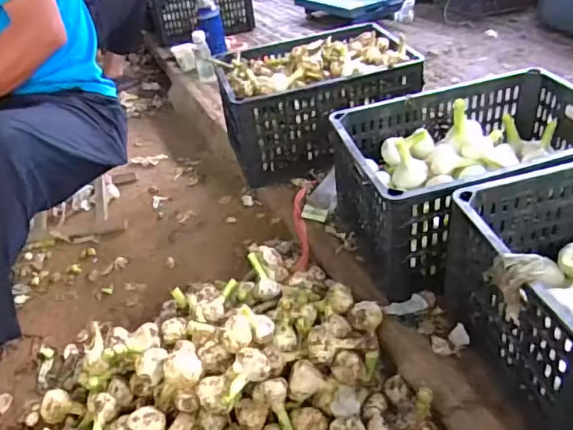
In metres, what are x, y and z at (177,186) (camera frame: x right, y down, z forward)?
(-0.342, -0.090, 1.579)

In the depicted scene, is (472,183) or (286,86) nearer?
(472,183)

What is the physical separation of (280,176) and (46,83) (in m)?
0.58

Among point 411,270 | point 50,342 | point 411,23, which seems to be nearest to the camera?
point 411,270

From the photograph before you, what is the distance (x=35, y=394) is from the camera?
92.6cm

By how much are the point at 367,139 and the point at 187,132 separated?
1101 millimetres

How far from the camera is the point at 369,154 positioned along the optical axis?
1054 mm

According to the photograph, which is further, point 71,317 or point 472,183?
point 71,317

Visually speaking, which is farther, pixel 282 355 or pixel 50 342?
pixel 50 342

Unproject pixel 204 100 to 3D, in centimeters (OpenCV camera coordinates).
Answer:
(-29.6, -41.5, 181.3)

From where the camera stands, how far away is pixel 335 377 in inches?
31.28

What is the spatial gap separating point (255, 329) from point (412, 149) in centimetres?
48.8

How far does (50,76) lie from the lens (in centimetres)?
110.3

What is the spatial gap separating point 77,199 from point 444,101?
1.09 metres

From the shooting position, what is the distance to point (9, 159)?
2.962 ft

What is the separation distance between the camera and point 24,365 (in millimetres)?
1002

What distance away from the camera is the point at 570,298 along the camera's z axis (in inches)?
29.58

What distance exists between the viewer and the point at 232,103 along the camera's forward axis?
44.20 inches

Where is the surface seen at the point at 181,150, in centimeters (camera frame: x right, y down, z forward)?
(-38.1, -23.3, 181.7)

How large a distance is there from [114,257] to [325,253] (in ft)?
1.89

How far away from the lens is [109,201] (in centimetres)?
148.7

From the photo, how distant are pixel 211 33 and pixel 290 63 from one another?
0.90m

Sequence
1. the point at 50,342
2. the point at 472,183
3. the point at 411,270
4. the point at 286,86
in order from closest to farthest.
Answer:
1. the point at 472,183
2. the point at 411,270
3. the point at 50,342
4. the point at 286,86
